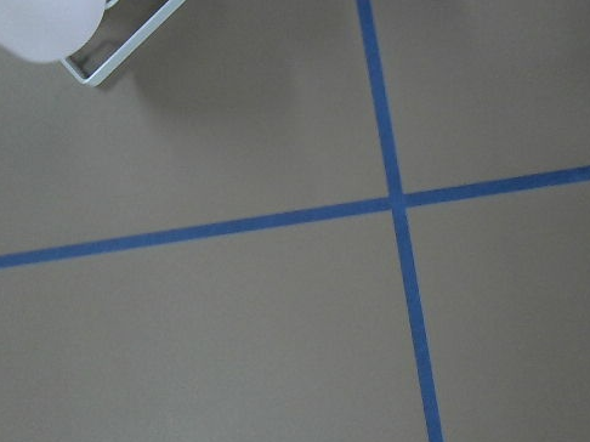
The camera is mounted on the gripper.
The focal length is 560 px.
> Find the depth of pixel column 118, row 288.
16.8 inches
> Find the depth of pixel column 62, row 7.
11.9 inches
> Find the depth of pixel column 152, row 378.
16.8 inches
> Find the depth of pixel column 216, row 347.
16.4 inches
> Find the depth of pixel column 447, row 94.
14.9 inches
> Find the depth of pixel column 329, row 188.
15.6 inches
